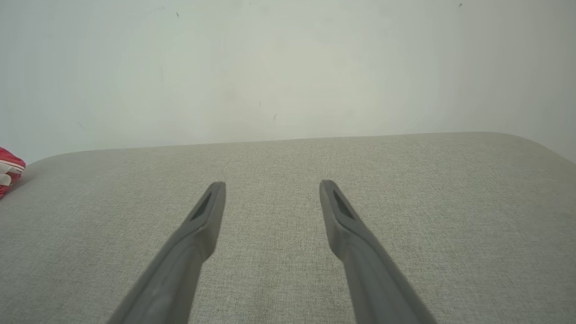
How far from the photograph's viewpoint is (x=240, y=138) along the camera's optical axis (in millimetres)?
648

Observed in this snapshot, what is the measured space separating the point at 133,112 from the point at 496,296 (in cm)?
79.3

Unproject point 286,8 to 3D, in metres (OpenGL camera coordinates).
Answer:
(-0.003, 0.315, -0.509)

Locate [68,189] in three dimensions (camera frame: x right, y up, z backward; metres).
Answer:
(-0.344, -0.042, -0.348)

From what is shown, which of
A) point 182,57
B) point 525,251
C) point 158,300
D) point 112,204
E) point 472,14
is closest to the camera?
point 158,300

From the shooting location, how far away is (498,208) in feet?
0.778

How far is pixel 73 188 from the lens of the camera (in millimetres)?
349

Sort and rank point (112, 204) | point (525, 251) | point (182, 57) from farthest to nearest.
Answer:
point (182, 57) > point (112, 204) > point (525, 251)

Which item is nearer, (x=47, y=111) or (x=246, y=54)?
(x=246, y=54)

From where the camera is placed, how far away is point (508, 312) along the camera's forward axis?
151mm

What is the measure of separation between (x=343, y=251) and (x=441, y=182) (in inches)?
10.27

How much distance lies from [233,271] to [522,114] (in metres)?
0.698

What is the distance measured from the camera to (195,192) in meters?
0.303

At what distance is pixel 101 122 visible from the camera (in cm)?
67.3

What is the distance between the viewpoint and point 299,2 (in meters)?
0.502

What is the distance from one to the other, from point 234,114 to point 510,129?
661 mm

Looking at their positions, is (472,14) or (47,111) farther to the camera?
(47,111)

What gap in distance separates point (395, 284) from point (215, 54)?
60.8cm

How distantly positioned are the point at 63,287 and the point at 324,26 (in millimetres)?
584

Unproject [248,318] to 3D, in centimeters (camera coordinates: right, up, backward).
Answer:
(-2.9, -11.6, -16.4)

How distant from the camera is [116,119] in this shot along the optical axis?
663mm

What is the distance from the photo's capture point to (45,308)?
180 mm

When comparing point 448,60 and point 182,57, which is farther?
point 182,57
